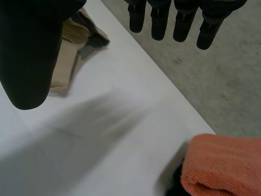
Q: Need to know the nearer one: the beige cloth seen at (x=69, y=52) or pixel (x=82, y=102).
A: Pixel (x=82, y=102) is in front.
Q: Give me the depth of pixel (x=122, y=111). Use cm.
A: About 32.6 centimeters from the camera.
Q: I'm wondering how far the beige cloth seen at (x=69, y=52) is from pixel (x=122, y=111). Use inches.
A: Just about 6.3 inches.
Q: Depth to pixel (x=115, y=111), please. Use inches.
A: Approximately 12.4 inches.
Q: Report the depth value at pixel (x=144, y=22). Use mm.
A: Around 638 millimeters.
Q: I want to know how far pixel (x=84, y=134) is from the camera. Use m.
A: Its depth is about 0.246 meters.
